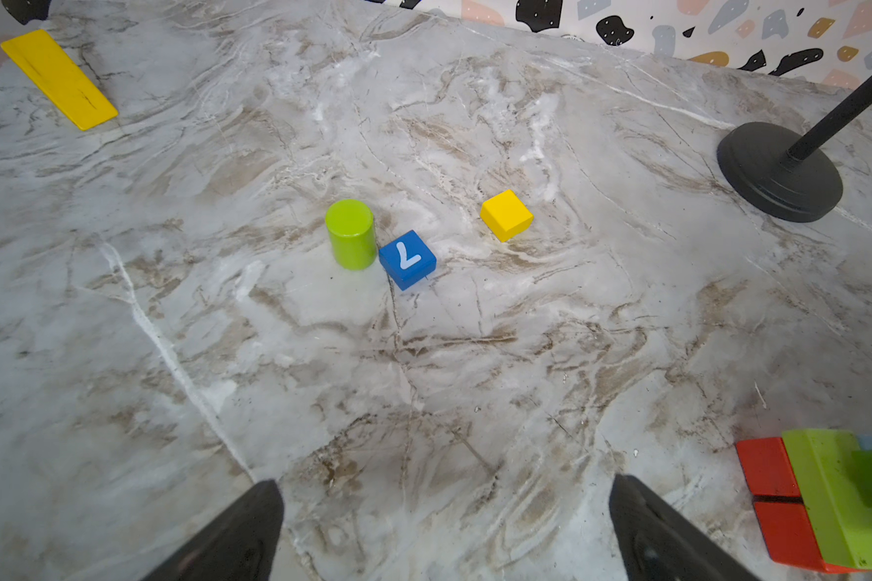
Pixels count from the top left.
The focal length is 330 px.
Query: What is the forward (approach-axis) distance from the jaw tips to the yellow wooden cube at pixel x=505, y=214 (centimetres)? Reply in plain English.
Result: Along the tool axis, the yellow wooden cube at pixel x=505, y=214 sits beyond the tool tip by 20.1 centimetres.
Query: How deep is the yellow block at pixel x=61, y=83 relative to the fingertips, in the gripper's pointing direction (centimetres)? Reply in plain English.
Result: The approach depth from the fingertips to the yellow block at pixel x=61, y=83 is about 23.9 centimetres.
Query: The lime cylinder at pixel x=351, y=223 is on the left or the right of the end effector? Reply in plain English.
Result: To center on the lime cylinder at pixel x=351, y=223, the arm must translate left.
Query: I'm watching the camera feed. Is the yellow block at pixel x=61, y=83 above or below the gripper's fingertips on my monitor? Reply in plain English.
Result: The yellow block at pixel x=61, y=83 appears above the gripper's fingertips in the shot.
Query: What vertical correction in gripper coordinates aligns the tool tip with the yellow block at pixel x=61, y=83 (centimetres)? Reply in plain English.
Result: For the arm to point straight at the yellow block at pixel x=61, y=83, its up/down shift in the end effector's frame is 11.9 centimetres up.
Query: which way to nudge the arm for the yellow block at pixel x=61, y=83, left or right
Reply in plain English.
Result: To center on the yellow block at pixel x=61, y=83, the arm must translate left.
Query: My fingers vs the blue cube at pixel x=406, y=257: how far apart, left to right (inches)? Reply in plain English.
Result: Lining my fingers up with the blue cube at pixel x=406, y=257 takes a sideways move of 1.1 inches left.
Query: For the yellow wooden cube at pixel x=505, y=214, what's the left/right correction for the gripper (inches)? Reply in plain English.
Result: The horizontal offset in the image from the tool tip to the yellow wooden cube at pixel x=505, y=214 is 1.8 inches right.
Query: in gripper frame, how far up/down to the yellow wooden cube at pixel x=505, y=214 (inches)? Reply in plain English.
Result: The gripper's vertical error to the yellow wooden cube at pixel x=505, y=214, expressed in its own frame, is 1.3 inches up.
